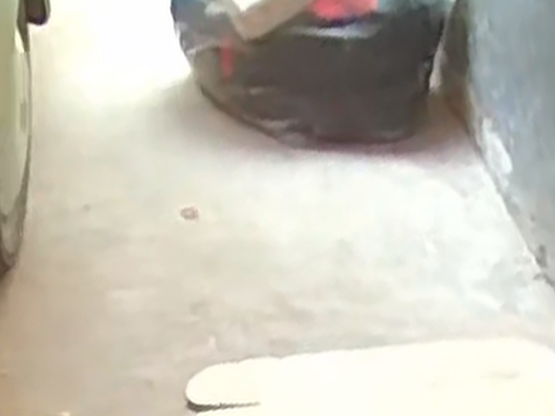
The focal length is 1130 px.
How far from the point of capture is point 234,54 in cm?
178.0

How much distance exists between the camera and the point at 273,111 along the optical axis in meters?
1.754

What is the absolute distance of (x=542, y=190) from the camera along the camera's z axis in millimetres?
1522

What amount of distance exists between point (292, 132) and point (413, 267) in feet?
1.119

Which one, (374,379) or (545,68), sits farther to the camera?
(545,68)

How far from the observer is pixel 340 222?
155.0 cm

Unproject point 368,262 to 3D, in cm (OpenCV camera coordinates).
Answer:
(11.8, 7.1, 150.1)

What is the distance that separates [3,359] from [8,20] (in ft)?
1.558

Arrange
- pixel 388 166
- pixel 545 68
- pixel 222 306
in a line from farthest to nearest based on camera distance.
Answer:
pixel 388 166, pixel 545 68, pixel 222 306

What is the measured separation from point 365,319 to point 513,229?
30.5cm

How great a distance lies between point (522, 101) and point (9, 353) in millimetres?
799

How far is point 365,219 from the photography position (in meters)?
1.566

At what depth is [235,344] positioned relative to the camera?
131.5 centimetres

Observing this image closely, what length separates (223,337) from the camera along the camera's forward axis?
4.332 feet

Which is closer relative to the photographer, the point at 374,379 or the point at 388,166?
the point at 374,379

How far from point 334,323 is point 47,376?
358mm

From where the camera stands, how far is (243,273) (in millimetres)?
1444

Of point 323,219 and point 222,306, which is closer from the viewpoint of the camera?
point 222,306

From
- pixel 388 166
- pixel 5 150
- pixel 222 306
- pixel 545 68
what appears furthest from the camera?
pixel 388 166

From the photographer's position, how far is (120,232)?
1531 mm

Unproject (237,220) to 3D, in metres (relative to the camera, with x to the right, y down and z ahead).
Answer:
(-0.055, 0.017, 1.533)

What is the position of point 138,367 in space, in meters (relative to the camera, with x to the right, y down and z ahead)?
(-0.152, 0.175, 1.238)

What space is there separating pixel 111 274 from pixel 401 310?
37.2 cm
